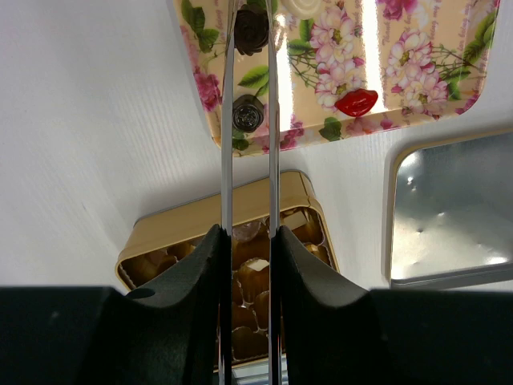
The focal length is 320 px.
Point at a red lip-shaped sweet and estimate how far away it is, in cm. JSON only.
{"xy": [357, 103], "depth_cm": 24.4}
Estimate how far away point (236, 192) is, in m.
0.285
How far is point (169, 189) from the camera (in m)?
0.290
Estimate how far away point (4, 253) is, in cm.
32.2
